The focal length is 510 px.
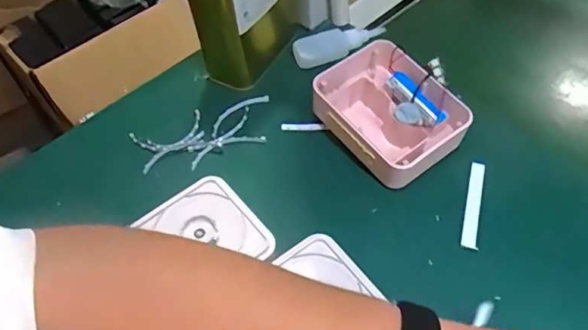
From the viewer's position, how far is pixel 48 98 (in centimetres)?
125.1

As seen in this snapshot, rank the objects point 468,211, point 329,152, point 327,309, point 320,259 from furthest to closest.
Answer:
point 329,152 > point 468,211 > point 320,259 > point 327,309

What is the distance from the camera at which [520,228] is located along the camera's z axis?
0.440 meters

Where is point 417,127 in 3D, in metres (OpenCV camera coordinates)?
(0.114, -0.035, 0.475)

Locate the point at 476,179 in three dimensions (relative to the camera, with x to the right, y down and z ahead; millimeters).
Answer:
(166, 13, 464)

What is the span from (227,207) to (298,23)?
26.2cm

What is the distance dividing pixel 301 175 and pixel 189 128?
0.415 ft

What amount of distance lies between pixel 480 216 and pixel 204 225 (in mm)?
234

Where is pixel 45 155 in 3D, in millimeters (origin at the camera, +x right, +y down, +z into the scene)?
(-258, -10, 536)

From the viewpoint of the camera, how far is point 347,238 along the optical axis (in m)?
0.475

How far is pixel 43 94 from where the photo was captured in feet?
4.055

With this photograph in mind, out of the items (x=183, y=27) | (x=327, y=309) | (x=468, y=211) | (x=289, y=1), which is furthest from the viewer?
(x=183, y=27)

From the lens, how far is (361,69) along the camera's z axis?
51.8 centimetres

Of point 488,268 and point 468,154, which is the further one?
point 468,154

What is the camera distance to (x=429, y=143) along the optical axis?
0.454m

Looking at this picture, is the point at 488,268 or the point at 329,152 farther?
the point at 329,152

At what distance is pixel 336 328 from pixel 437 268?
0.193m

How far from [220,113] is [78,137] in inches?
5.79

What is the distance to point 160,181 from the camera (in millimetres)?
515

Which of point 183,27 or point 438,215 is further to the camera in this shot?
point 183,27

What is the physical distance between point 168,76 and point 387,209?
281 mm

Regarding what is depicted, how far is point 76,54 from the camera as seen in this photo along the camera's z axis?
1153mm

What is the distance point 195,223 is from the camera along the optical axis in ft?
1.367
